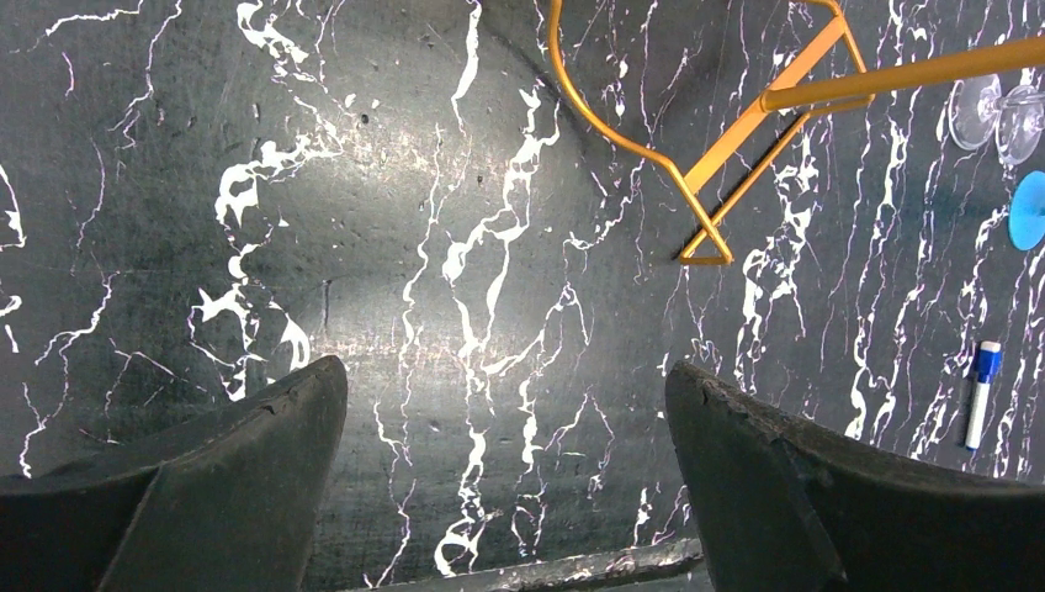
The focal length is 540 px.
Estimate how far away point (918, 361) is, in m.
0.47
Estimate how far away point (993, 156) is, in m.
0.47
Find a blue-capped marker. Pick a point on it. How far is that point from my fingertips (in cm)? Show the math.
Where the fingertips would meet: at (504, 365), depth ≈ 14.9 cm
Blue-capped marker: at (988, 358), depth ≈ 50.4 cm
Forward = object depth - fingertip depth = 50.4 - 14.9 = 35.5 cm
Right of the fingertips ≈ 45.9 cm
Down from the fingertips ≈ 3.7 cm
Distance = √(forward² + right² + down²) = √(35.5² + 45.9² + 3.7²) = 58.1 cm
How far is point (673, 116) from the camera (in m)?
0.32
